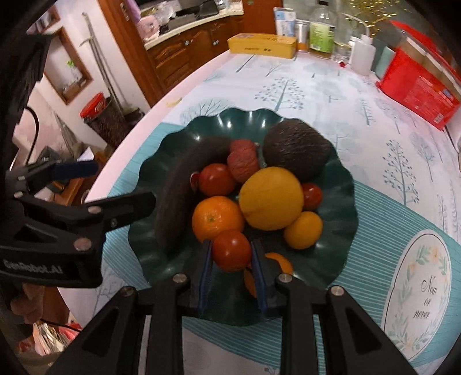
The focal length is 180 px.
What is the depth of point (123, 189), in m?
0.219
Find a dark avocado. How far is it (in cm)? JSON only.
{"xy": [293, 146], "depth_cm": 14.3}
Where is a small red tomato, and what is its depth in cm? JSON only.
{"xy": [231, 250], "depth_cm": 10.5}
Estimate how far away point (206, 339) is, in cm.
13.0
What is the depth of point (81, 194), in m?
0.799
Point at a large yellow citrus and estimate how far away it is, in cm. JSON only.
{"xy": [271, 198], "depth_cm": 12.6}
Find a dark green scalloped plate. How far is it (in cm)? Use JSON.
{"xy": [317, 264], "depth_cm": 13.5}
